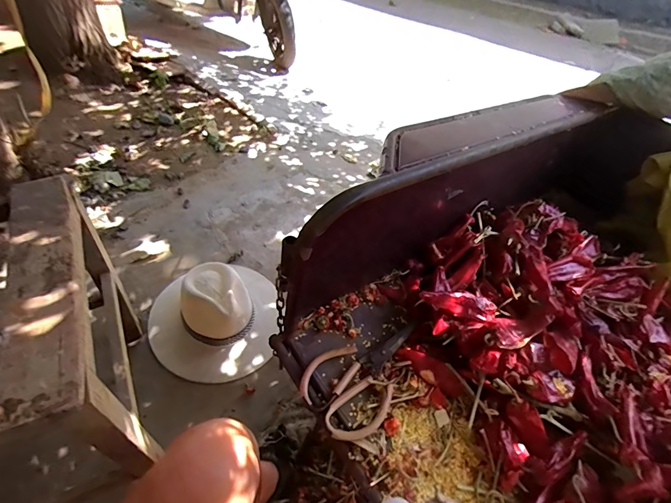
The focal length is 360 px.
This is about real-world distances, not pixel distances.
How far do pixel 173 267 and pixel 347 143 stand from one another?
104.0 cm

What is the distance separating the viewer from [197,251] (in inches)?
42.85

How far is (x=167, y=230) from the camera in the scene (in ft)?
3.690

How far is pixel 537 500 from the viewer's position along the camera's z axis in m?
0.374

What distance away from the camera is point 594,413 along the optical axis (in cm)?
40.6

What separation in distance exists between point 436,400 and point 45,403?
43.0 cm

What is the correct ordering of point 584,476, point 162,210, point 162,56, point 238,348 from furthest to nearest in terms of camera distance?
point 162,56 > point 162,210 > point 238,348 > point 584,476

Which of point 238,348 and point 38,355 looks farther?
point 238,348

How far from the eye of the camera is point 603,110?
671 millimetres

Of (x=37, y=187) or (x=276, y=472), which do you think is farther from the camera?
(x=276, y=472)

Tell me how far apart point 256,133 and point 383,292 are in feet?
4.314

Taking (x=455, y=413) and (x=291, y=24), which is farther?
(x=291, y=24)

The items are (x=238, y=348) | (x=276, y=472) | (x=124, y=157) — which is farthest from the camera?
(x=124, y=157)

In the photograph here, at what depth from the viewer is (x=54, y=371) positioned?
37.7 centimetres

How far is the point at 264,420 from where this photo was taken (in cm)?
82.1

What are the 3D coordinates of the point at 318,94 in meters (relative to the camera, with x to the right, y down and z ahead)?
(-0.103, -0.934, 2.135)

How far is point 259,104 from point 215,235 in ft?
3.286

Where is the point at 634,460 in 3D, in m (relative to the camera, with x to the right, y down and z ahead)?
(0.309, 0.216, 0.372)

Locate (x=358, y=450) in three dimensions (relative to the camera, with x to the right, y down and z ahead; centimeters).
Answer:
(2.6, 22.5, 40.7)

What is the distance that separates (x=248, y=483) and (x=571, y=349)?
403mm

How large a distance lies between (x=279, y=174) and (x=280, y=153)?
0.523 ft

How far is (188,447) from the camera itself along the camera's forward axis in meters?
0.335

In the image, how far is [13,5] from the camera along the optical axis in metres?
1.325
